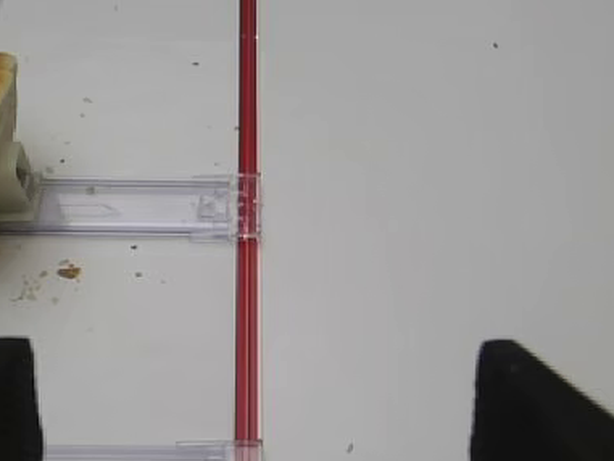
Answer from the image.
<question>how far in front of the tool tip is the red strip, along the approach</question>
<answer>24.6 cm</answer>
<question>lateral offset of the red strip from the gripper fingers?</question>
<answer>left 0.3 cm</answer>
